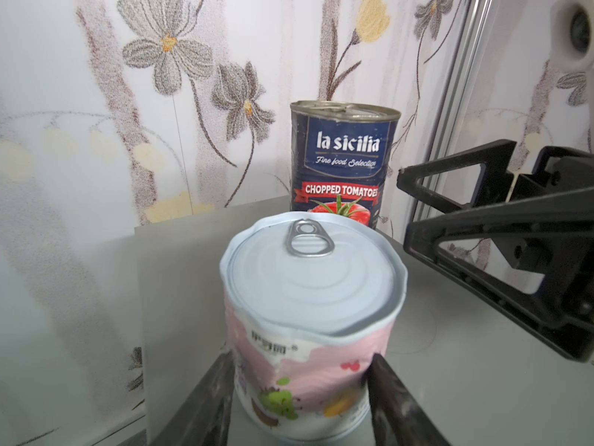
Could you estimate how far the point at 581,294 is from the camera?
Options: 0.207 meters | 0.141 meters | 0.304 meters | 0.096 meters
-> 0.096 meters
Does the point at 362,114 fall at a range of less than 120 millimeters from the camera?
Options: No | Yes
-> No
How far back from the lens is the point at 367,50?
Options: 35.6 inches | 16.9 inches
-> 16.9 inches
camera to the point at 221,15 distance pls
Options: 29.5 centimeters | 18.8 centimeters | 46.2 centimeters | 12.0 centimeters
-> 29.5 centimeters
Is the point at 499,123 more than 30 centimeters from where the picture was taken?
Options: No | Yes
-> Yes
